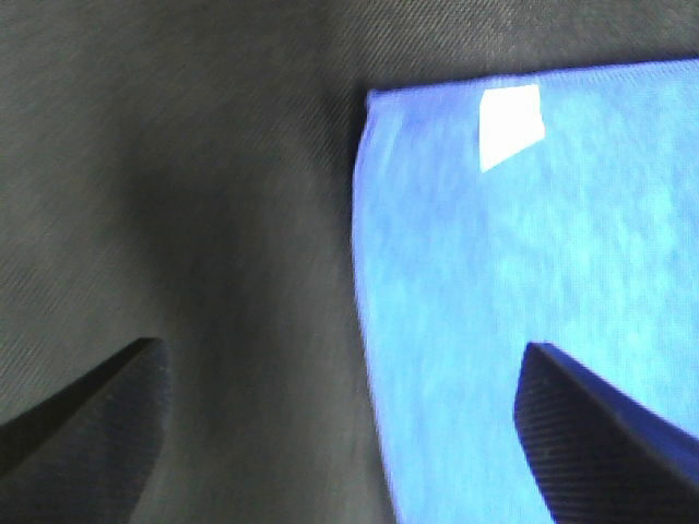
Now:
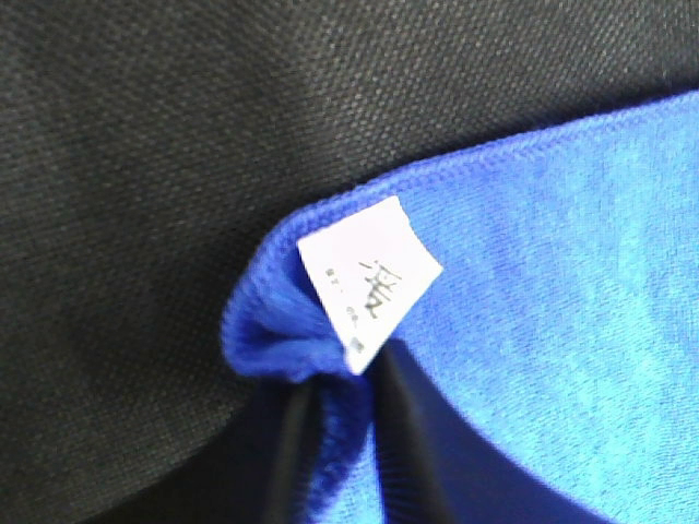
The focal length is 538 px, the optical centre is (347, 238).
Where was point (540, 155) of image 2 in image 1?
[620, 80]
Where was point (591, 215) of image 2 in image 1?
[643, 124]
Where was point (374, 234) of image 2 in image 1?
[521, 103]
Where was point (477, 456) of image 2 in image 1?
on the gripper
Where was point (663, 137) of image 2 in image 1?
[693, 85]
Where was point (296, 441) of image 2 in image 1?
on the gripper
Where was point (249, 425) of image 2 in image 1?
on the gripper
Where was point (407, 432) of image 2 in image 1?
on the gripper
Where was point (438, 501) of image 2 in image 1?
on the gripper
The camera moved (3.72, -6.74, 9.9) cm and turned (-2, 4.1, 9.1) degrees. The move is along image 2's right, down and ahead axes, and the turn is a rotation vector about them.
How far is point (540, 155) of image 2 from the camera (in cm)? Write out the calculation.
Match in image 1: (620, 80)
Lens distortion: small
With the camera's turn undone = (620, 80) rotated by (2, -4.1, -9.1) degrees = (547, 27)
Disparity in y = 27 - 155 = -128 px
Pixels from centre = 27 - 238 = -211 px
Depth = (focal length * move down - pixels from centre * move ahead) / disparity = (538 * (-6.74) - (-211) * 9.9) / (-128) = (-3626.12 - (-2088.9)) / (-128) = -1537.22 / (-128) = 12.0 cm
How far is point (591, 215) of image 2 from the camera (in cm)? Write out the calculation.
Match in image 1: (643, 124)
Lens distortion: small
With the camera's turn undone = (643, 124) rotated by (2, -4.1, -9.1) degrees = (575, 67)
Disparity in y = 67 - 215 = -148 px
Pixels from centre = 67 - 238 = -171 px
Depth = (focal length * move down - pixels from centre * move ahead) / disparity = (538 * (-6.74) - (-171) * 9.9) / (-148) = (-3626.12 - (-1692.9)) / (-148) = -1933.22 / (-148) = 13.1 cm
